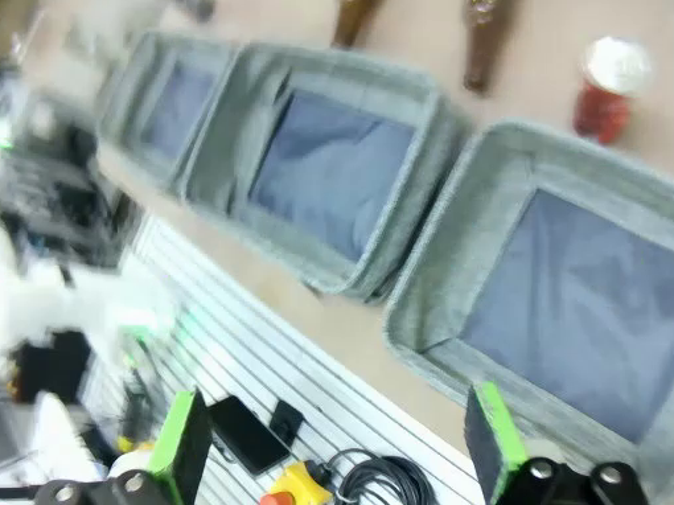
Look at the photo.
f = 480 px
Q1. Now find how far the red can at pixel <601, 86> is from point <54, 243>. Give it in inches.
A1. 97.6 inches

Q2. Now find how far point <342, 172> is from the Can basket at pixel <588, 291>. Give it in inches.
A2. 12.0 inches

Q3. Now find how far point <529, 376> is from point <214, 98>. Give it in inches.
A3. 18.6 inches

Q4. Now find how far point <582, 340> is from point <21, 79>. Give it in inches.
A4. 92.9 inches

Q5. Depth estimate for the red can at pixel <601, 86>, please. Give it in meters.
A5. 0.305 meters

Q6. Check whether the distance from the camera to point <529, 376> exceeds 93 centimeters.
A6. no

